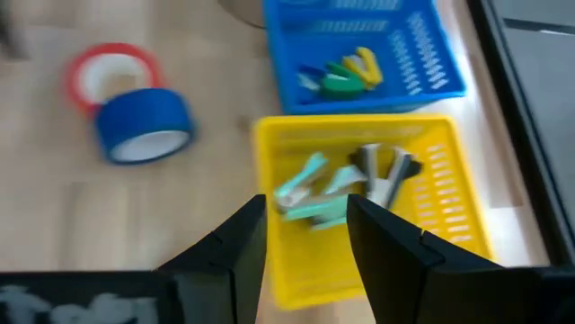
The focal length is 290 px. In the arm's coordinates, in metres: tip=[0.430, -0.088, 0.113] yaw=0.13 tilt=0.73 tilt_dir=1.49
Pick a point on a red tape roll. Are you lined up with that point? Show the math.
Red tape roll: pixel (109, 58)
Going straight down, the gripper lands at: (271, 239)
Gap right in the image ≈ -0.129 m
Gap up in the image ≈ 0.126 m
Image right, in the arm's axes = (cos(yaw), sin(yaw)) = (cos(0.13), sin(0.13)) = (0.992, 0.130)
Image up, in the arm's axes = (-sin(yaw), cos(yaw)) = (-0.130, 0.992)
Move = gap right × image right + gap up × image up = -0.129 × (0.992, 0.130) + 0.126 × (-0.130, 0.992) = (-0.144, 0.108) m
Target = tip + move = (0.430, -0.088) + (-0.144, 0.108) = (0.286, 0.020) m
Distance to move = √((-0.144)² + 0.108²) = 0.180 m
Lined up (within 0.02 m)? 0.180 ≥ 0.02, so no
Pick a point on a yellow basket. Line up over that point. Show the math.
Yellow basket: pixel (316, 279)
Going straight down, the gripper lands at: (271, 239)
Gap right in the image ≈ 0.036 m
Gap up in the image ≈ -0.029 m
Image right, in the arm's axes = (cos(yaw), sin(yaw)) = (cos(0.13), sin(0.13)) = (0.992, 0.130)
Image up, in the arm's axes = (-sin(yaw), cos(yaw)) = (-0.130, 0.992)
Move = gap right × image right + gap up × image up = 0.036 × (0.992, 0.130) + (-0.029) × (-0.130, 0.992) = (0.039, -0.024) m
Target = tip + move = (0.430, -0.088) + (0.039, -0.024) = (0.469, -0.112) m
Distance to move = √(0.039² + (-0.024)²) = 0.046 m
Lined up before the move (within 0.02 m)? 0.046 ≥ 0.02, so no
